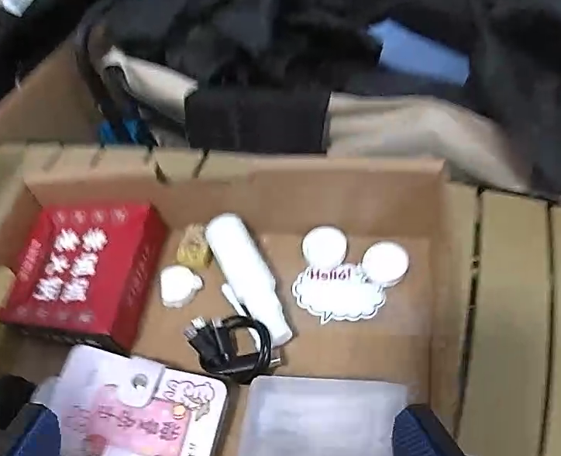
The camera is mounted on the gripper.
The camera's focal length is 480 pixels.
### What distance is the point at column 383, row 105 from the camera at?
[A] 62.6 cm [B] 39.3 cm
[B]

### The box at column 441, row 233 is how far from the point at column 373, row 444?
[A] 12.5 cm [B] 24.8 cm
[A]

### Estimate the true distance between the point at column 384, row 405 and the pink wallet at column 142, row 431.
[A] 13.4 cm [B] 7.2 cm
[A]

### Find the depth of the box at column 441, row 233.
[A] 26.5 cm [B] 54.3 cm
[A]

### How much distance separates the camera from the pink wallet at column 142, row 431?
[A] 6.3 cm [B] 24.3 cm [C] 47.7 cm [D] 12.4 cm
[B]

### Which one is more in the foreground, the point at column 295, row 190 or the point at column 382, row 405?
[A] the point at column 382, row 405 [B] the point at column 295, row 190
[A]

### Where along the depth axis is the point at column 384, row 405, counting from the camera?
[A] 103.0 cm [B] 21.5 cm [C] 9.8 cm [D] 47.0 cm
[B]

